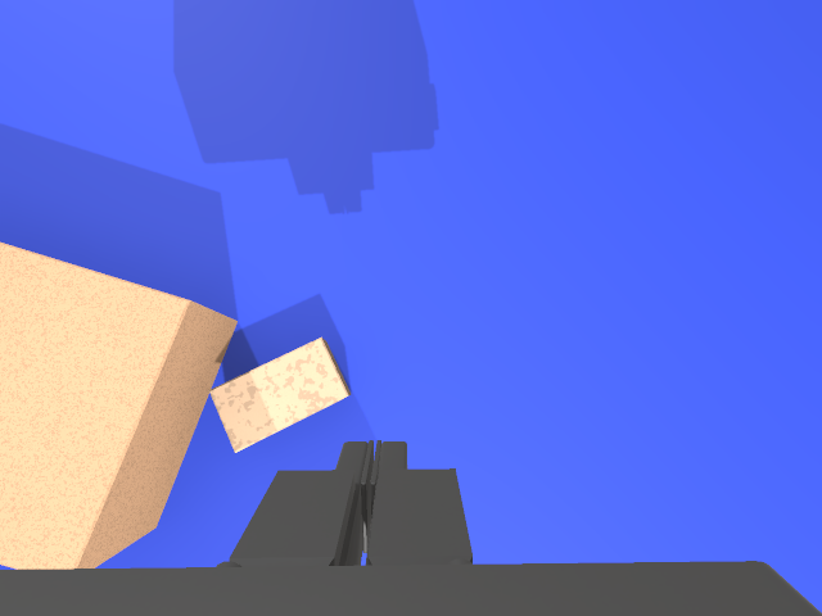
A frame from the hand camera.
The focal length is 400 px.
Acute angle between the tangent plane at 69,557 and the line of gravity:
89°
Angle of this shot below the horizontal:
78°
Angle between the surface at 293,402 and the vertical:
90°
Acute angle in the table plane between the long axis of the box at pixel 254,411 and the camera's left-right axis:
27°
